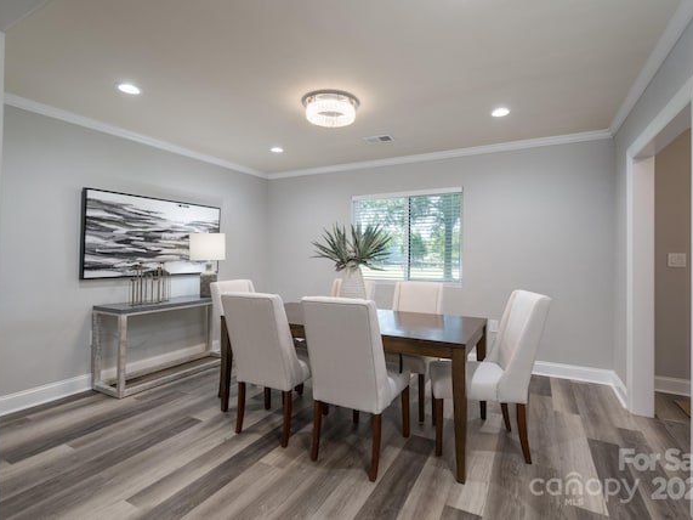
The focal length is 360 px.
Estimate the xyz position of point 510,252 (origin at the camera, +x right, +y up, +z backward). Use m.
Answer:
(1.72, 0.08, -3.74)

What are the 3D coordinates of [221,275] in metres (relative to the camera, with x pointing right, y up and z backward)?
(-1.56, -0.19, -4.58)

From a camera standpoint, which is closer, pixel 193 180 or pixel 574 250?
pixel 574 250

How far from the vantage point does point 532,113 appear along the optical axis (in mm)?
2947

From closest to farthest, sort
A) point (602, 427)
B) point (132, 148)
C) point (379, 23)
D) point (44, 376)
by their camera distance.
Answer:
point (379, 23) → point (602, 427) → point (44, 376) → point (132, 148)

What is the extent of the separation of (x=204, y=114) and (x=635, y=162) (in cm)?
342

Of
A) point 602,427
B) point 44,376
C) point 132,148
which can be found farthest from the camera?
point 132,148

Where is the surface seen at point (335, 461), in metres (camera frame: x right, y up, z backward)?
(-0.06, -1.19, -2.15)

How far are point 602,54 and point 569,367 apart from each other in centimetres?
275

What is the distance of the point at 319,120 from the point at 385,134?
102 centimetres

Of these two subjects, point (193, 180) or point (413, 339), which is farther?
point (193, 180)

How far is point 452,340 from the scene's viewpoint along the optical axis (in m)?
1.98

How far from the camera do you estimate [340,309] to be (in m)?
1.91

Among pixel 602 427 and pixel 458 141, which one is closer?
pixel 602 427

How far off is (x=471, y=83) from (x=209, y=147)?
2.85m

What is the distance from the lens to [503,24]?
183cm

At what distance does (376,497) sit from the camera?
1.82 meters

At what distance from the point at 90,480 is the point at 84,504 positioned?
0.73 ft

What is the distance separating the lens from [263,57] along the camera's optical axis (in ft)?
7.11

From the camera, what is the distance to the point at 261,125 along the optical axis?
3307mm

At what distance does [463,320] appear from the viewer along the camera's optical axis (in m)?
2.67

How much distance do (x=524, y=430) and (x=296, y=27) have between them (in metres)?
2.55

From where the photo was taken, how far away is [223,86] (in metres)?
2.55
